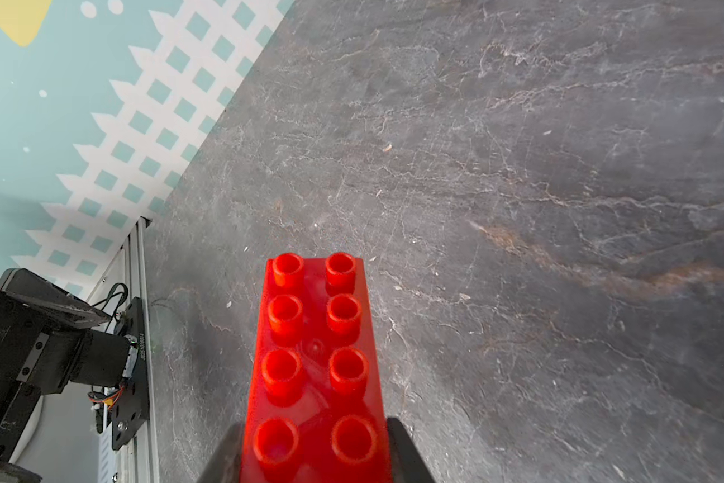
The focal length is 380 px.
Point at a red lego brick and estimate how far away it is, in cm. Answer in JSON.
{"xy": [316, 472], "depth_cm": 7.7}
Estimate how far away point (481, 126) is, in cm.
25.9
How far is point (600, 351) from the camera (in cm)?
17.1
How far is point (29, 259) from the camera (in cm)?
69.3
